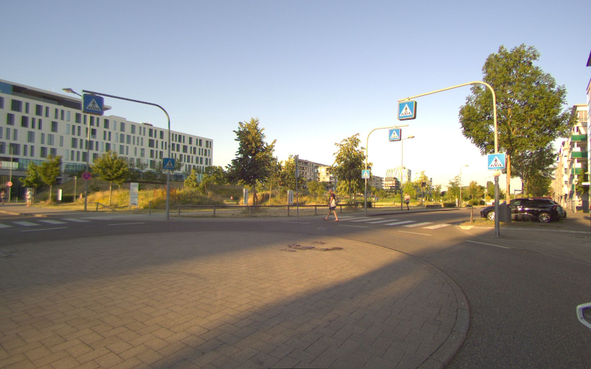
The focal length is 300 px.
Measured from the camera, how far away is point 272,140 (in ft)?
71.8

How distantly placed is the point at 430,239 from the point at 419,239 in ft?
1.19

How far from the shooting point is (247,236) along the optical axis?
9534 mm

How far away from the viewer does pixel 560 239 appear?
9.97m

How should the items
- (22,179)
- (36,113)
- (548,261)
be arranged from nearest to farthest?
1. (548,261)
2. (22,179)
3. (36,113)

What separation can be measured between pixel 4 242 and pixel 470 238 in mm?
14029

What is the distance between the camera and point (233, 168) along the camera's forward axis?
2025 centimetres

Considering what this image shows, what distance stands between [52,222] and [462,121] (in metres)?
21.0

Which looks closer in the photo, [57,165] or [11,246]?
[11,246]

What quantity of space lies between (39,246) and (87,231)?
128 inches

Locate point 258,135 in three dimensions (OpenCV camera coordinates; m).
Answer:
(-2.86, -3.54, 21.75)

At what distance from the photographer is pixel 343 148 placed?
85.3 feet

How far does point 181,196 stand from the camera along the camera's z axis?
30.7 metres

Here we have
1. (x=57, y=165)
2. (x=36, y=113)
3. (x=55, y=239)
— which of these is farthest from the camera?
(x=36, y=113)

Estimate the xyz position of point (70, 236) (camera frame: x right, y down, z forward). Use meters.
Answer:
(-7.03, 1.47, 9.39)

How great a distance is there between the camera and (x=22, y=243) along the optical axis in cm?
801

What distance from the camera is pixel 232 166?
70.3 ft

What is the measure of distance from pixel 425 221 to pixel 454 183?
67.9 m

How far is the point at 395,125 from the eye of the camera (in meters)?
21.1

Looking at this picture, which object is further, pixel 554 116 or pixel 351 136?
pixel 351 136

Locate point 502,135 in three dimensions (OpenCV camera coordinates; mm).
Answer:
(10587, -2559, 15677)

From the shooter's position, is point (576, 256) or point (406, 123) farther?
point (406, 123)

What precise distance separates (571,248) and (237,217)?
13.3m
